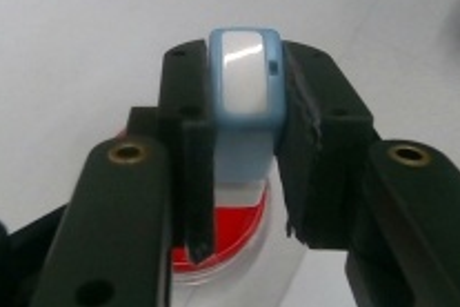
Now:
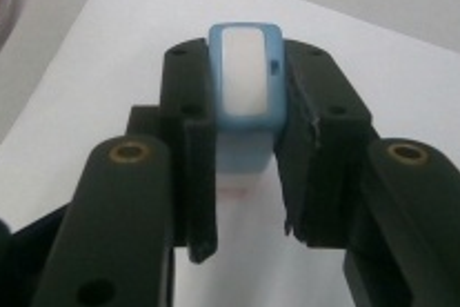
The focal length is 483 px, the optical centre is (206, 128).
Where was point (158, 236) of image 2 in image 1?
on the gripper
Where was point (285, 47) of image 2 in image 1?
on the gripper
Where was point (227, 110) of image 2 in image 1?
moved
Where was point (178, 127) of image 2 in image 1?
on the gripper
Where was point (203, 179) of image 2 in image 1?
on the gripper
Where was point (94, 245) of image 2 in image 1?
on the gripper
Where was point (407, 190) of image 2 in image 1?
on the gripper
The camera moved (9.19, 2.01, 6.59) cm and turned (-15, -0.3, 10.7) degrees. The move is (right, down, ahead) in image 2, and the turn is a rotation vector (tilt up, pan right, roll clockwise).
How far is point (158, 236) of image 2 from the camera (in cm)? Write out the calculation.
Match in image 1: it moves with the camera, so can't triangulate
Depth ≈ 6.2 cm
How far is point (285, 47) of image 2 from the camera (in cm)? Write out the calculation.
Match in image 1: it moves with the camera, so can't triangulate
Depth ≈ 11.3 cm
